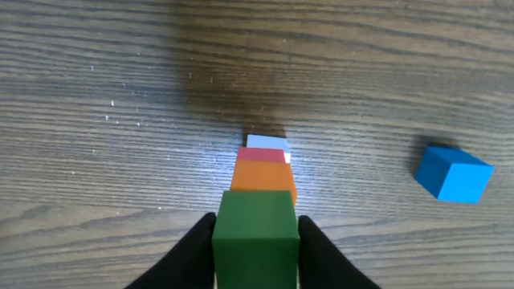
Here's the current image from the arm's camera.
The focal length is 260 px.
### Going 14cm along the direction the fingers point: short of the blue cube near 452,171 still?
no

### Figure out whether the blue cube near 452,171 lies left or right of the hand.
right

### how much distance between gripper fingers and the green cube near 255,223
about 15mm

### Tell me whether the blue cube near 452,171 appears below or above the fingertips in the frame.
above

